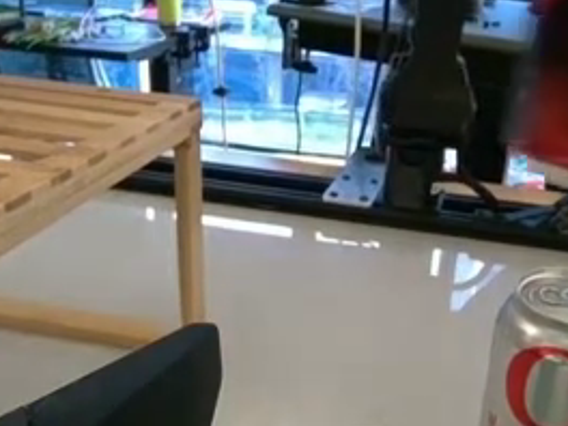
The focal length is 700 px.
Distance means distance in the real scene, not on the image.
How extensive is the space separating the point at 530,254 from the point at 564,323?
0.359 meters

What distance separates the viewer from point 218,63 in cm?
271.3

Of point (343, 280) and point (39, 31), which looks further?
point (39, 31)

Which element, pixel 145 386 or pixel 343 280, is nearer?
pixel 145 386

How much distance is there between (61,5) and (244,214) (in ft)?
8.155

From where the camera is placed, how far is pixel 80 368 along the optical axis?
17.90 inches

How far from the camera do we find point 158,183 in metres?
0.745

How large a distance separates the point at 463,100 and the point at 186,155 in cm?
30.1

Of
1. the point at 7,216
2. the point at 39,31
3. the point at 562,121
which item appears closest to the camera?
the point at 562,121

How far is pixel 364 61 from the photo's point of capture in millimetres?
1055

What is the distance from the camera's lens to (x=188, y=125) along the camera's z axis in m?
0.402

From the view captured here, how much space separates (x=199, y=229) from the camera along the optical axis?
1.444 ft

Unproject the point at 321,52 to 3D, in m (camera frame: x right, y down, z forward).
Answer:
(0.064, -0.254, 1.121)

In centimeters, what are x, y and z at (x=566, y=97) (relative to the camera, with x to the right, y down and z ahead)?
(9.0, -3.7, 21.3)

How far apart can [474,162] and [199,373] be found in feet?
3.020

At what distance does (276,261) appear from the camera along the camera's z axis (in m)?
0.603

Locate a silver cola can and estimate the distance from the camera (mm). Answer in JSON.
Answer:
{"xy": [556, 407], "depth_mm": 282}

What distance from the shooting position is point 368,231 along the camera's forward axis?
0.666 m
